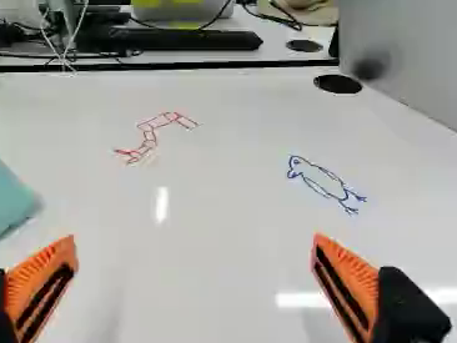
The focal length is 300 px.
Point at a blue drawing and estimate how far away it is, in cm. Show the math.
Location: (316, 176)
Opposite edges: (288, 162), (350, 198)
Size in pixels = sqrt((350 - 288)**2 + (198 - 162)**2) = 72 px
Real size ~ 8.5 cm
Distance from the camera = focal length * real size / size in pixels = 300 * 8.5 / 72 = 35.4 cm
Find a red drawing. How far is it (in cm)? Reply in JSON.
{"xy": [169, 117], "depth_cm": 48.7}
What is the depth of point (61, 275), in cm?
16.5
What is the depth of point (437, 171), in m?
0.380
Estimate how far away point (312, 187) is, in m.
0.356
